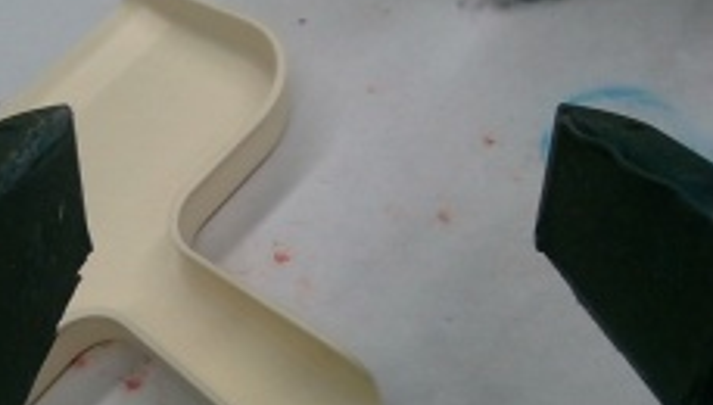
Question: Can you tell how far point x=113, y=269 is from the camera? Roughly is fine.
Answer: 19 cm

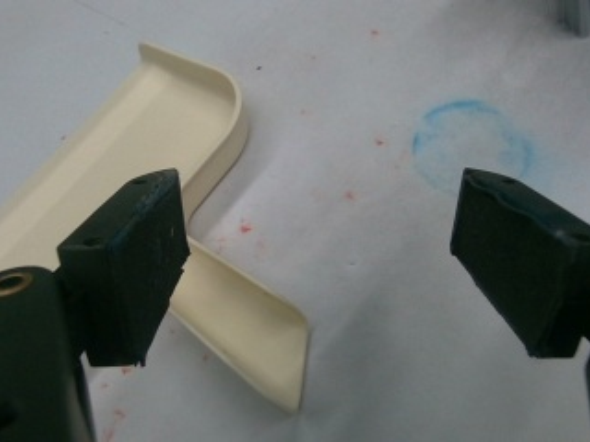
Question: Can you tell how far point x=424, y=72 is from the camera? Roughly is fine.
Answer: 19 cm

